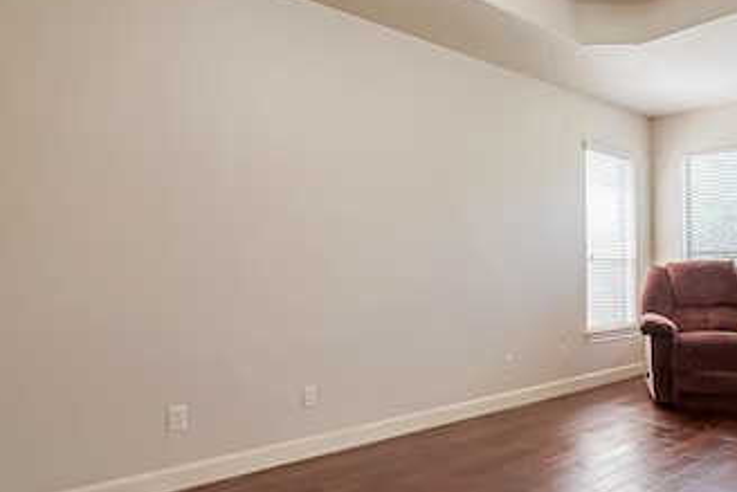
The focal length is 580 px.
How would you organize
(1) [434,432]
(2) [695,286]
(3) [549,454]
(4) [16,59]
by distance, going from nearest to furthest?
(4) [16,59]
(3) [549,454]
(1) [434,432]
(2) [695,286]

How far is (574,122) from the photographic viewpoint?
16.5 ft

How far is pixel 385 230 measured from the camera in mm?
3818

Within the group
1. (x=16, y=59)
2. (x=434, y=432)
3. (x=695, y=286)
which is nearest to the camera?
(x=16, y=59)

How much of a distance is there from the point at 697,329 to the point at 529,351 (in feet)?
4.84

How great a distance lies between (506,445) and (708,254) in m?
3.37

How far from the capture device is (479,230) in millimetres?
4295

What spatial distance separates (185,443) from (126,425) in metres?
0.30

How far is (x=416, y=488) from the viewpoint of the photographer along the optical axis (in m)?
2.91

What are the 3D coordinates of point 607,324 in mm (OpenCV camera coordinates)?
(2328, 754, 5269)

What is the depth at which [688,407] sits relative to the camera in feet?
13.3

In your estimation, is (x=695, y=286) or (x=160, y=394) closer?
(x=160, y=394)

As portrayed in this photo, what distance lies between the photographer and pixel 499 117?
176 inches

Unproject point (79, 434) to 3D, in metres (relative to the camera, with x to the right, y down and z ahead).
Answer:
(-1.24, 0.83, 2.90)

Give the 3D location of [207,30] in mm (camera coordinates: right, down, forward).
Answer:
(-811, -1155, 3210)

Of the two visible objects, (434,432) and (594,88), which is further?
(594,88)

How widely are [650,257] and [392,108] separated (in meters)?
3.57

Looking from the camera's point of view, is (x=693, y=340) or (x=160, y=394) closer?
(x=160, y=394)

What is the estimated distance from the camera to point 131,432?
9.89ft

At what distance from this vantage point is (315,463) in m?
3.39

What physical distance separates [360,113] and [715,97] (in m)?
3.64

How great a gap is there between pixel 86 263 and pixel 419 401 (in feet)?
7.04

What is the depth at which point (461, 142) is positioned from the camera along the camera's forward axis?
422 centimetres
